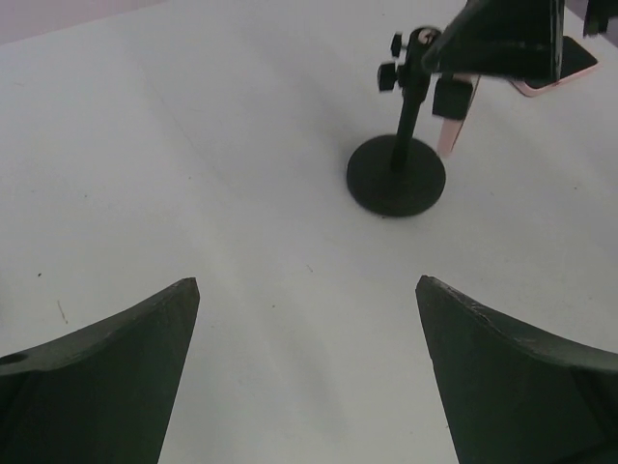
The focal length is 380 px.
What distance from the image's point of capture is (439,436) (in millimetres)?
336

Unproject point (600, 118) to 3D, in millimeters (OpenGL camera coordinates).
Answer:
(406, 164, -527)

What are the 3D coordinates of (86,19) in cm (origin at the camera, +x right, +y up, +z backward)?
(-31.1, 29.6, -51.4)

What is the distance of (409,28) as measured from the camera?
0.575 meters

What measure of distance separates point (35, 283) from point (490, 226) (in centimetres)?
48.3

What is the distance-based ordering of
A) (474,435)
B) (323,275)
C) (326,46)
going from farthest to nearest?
(326,46) → (323,275) → (474,435)

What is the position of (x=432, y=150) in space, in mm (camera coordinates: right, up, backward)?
(148, 105, -467)

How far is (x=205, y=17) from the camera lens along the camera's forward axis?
54.3 centimetres

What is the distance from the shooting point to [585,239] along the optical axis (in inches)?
17.33

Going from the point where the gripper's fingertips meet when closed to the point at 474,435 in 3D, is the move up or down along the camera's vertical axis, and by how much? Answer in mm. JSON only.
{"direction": "down", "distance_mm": 35}

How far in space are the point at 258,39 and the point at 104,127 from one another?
24.4 centimetres

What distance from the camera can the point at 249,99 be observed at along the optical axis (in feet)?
1.593

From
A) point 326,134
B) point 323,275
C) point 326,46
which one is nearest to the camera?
point 323,275

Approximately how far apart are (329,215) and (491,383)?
0.341 meters

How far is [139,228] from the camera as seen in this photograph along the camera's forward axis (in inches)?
15.54

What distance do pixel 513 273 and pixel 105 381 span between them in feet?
1.390

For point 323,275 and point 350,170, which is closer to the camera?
point 323,275

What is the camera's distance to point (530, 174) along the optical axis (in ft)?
1.556

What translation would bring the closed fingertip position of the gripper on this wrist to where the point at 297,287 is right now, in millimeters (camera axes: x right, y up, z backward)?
(-13, -36, -234)

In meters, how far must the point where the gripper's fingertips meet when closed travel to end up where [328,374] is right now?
0.231

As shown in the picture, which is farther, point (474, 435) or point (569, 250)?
point (569, 250)

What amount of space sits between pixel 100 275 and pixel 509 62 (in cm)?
38.5

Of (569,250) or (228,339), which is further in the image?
(569,250)

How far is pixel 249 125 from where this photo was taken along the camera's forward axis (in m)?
0.467

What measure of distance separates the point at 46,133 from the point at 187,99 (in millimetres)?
166

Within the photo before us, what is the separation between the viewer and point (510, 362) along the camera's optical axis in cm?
7.8

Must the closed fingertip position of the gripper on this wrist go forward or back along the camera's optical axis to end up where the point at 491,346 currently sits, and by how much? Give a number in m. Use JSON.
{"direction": "back", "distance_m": 0.063}
